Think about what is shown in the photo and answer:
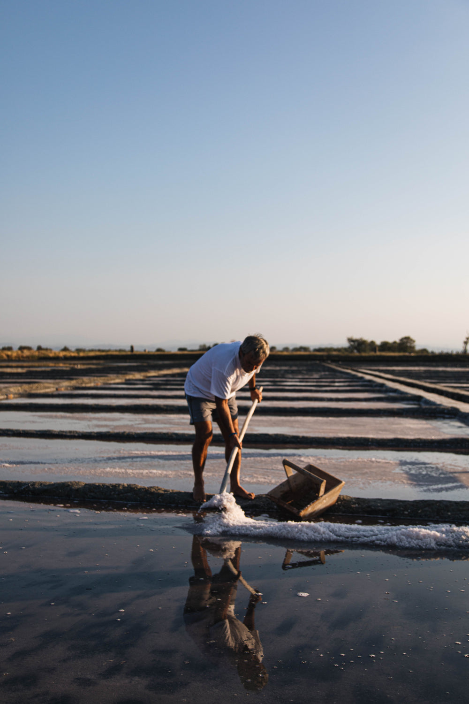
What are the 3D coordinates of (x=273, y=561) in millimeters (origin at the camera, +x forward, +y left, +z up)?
(2766, -195, -1040)

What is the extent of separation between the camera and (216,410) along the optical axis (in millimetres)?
4051

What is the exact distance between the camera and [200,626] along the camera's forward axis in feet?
6.76

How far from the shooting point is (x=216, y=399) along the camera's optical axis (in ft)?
12.4

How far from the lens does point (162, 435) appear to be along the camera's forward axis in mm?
6680

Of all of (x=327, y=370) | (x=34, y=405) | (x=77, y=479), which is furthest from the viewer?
(x=327, y=370)

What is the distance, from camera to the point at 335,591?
2.39 m

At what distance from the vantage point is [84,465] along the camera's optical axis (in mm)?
4910

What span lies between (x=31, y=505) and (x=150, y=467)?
54.3 inches

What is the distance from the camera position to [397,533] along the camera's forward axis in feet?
10.0

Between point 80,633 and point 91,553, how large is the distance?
2.68 feet

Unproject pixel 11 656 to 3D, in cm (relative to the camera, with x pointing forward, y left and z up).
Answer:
(185, 74, -101)

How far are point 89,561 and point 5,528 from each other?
2.58 feet

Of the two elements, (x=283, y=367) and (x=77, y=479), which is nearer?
(x=77, y=479)

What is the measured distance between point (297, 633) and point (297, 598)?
0.99 ft

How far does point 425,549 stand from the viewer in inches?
117

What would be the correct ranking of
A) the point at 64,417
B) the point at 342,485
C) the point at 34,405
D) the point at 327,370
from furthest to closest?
the point at 327,370 > the point at 34,405 > the point at 64,417 > the point at 342,485

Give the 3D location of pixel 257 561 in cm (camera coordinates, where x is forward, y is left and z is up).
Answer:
(275, -11, -104)

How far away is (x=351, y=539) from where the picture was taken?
307 cm

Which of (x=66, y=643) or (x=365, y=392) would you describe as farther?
(x=365, y=392)

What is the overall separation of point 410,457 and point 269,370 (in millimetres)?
20041

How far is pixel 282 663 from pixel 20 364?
31.0 metres

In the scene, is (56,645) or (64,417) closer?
(56,645)
